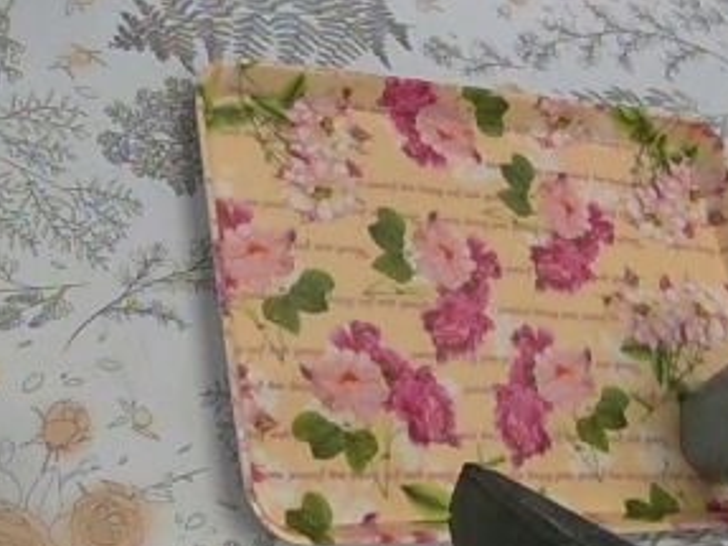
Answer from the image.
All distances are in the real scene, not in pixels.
Quick check: how far is point 161,34 from point 69,219? Tell me briefly.
Answer: Estimated: 10.9 cm.
Now determine: point 331,69 or point 386,542, which is farther from the camera? Tell me briefly.
Answer: Point 331,69, I'd say.
Is point 69,219 less than 30 cm away from where the picture was taken?
Answer: no
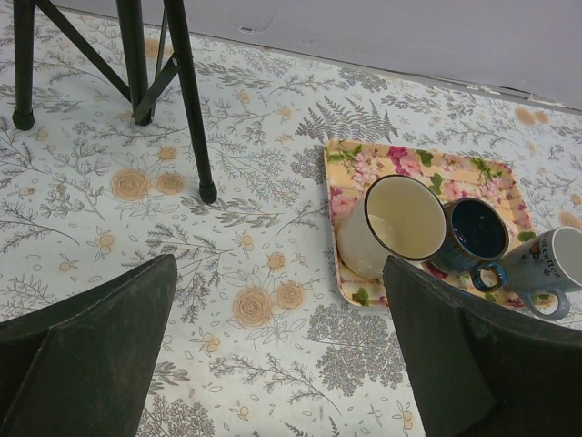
Quick check: how far is point 184,73 from point 55,247? Tell me briefly.
Answer: Estimated: 20.5 cm.
Now determine: point 127,411 or point 380,102, which is farther from the camera? Tell me briefly.
Answer: Point 380,102, I'd say.
Is point 109,127 less than 80 cm away from where the picture was taken?
Answer: yes
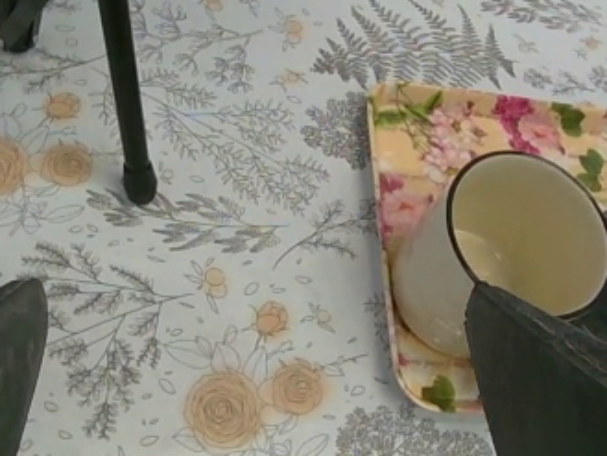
Quick check: how far is point 185,386 from point 371,338? Tell me briefly.
Answer: Estimated: 10.7 cm.
Now determine: point 355,268 or point 419,47, which is farther from the camera? Tell me briefly.
Answer: Point 419,47, I'd say.
Is point 371,338 less than 70 cm away from where the picture was taken?
Answer: yes
